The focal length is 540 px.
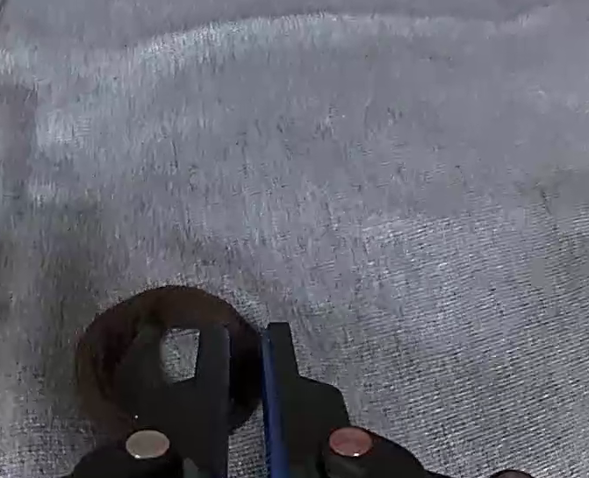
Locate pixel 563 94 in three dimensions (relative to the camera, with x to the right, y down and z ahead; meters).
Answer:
(0.116, -0.059, 0.204)

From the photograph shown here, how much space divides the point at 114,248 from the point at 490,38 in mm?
184

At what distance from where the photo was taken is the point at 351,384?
136mm

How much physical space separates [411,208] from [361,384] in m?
0.061

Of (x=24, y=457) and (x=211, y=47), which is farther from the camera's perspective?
(x=211, y=47)

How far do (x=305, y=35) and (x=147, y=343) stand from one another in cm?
14.6

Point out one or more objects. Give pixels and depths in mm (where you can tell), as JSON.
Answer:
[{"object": "dark brown ring", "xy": [105, 354]}, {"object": "grey cloth", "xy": [325, 56], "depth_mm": 209}]

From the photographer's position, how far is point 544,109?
198 millimetres

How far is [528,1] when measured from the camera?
0.241 m

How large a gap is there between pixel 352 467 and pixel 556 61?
0.209 meters

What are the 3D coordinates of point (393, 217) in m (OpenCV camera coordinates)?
(0.031, -0.006, 0.167)

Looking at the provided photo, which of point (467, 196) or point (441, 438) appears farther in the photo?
point (467, 196)

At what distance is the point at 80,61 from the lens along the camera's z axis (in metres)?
0.207

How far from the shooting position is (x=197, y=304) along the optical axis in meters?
0.143

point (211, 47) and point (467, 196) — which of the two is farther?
point (211, 47)

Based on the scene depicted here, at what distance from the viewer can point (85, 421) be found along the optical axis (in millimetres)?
122

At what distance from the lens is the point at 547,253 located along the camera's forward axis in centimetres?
16.1

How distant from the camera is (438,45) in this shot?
0.216 meters
